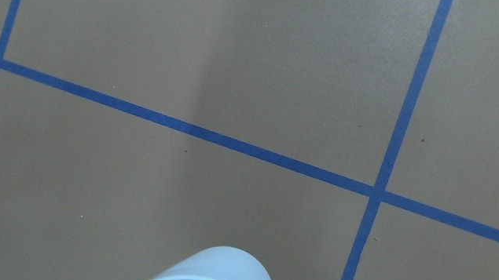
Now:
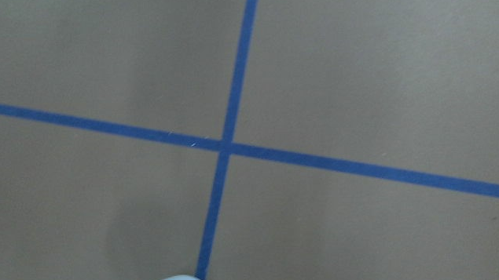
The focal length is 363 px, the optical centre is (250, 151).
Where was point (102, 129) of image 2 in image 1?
out of view
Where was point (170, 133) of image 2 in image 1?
out of view
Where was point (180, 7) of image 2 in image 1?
out of view
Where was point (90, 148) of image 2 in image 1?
out of view
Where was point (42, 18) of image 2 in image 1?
out of view
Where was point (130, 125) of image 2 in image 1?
out of view
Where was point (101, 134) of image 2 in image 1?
out of view
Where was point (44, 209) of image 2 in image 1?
out of view
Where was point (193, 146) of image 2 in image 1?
out of view
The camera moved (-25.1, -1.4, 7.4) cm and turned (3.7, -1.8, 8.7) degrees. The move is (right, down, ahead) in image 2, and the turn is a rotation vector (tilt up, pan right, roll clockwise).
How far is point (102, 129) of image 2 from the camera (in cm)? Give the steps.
In image 1: out of view, so can't triangulate
Estimated depth ≈ 32.6 cm
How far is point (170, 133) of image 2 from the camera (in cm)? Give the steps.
In image 1: out of view, so can't triangulate
Estimated depth ≈ 31.5 cm
